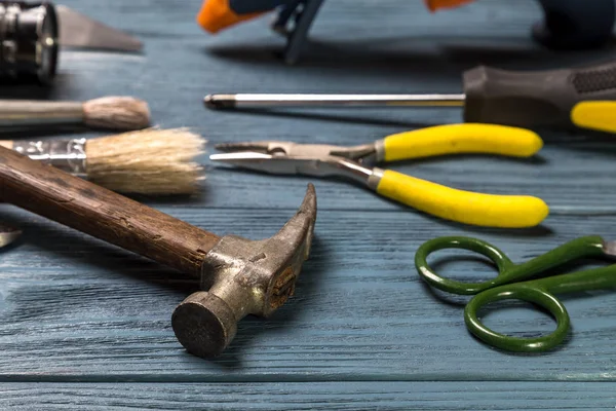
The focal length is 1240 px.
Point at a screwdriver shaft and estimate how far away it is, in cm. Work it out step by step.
Pixel: (330, 100)
Opposite edges: (204, 100), (463, 100)
Size in the image = 463 - 204 = 259 px
Actual size ~ 10.6 cm
Depth = focal length * actual size / size in the image = 1240 * 10.6 / 259 = 50.7 cm
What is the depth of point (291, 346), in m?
0.391
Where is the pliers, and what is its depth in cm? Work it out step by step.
Pixel: (400, 182)
Opposite edges: (209, 157), (545, 203)
Size in the image = sqrt((545 - 209)**2 + (203 - 157)**2) = 339 px
Actual size ~ 12.7 cm
Depth = focal length * actual size / size in the image = 1240 * 12.7 / 339 = 46.5 cm
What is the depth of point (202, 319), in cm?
37.3
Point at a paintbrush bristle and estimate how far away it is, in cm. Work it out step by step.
Pixel: (147, 161)
Opposite edges: (87, 161), (197, 163)
Size in the image = sqrt((197 - 87)**2 + (163 - 161)**2) = 110 px
Actual size ~ 4.0 cm
Depth = focal length * actual size / size in the image = 1240 * 4.0 / 110 = 45.1 cm
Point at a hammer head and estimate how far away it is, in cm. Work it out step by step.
Pixel: (243, 283)
Opposite edges: (182, 344), (315, 213)
Size in the image = sqrt((315 - 182)**2 + (344 - 213)**2) = 187 px
Actual size ~ 5.8 cm
Depth = focal length * actual size / size in the image = 1240 * 5.8 / 187 = 38.5 cm
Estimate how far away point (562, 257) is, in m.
0.415
